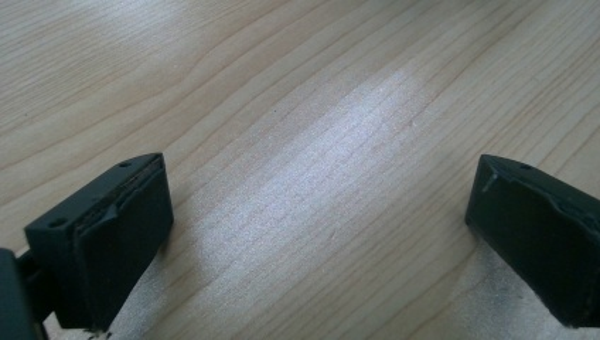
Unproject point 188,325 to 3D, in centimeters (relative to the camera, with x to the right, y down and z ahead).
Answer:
(-3.1, 4.3, 8.5)

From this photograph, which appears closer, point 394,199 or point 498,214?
point 498,214

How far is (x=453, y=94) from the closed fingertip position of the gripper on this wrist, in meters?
0.060

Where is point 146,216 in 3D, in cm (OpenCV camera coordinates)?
(-3.7, 1.1, 7.4)

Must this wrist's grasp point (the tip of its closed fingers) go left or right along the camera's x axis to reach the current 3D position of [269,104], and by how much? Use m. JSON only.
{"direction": "left", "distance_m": 0.021}

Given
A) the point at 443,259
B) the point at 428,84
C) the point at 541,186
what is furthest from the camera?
the point at 428,84

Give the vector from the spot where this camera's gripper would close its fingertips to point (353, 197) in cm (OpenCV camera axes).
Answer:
(0.7, 0.3, -1.3)

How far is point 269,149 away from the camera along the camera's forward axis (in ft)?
0.349

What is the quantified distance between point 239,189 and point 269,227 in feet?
0.053

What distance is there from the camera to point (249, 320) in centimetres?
8.5

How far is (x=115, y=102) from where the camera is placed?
0.369 feet

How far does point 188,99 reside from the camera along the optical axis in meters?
0.114

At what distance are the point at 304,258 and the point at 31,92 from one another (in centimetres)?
11.7

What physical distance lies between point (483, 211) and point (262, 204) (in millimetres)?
63

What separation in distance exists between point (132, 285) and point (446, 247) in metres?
0.087

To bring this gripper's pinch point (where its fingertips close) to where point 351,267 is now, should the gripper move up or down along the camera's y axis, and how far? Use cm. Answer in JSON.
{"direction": "down", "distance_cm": 2.3}

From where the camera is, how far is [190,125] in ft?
0.359

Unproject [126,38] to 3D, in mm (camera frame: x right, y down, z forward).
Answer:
(-70, -53, 124)

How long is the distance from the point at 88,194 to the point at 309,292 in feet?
0.201

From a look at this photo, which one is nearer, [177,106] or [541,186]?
[541,186]

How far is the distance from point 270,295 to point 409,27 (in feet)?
0.389

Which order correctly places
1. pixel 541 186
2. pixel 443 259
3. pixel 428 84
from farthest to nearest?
pixel 428 84 → pixel 443 259 → pixel 541 186

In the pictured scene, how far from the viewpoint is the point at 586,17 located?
0.133m

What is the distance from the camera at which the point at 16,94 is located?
0.113 metres

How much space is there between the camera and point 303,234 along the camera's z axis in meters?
0.095

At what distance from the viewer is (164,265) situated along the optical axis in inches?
3.57

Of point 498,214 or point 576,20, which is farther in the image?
point 576,20
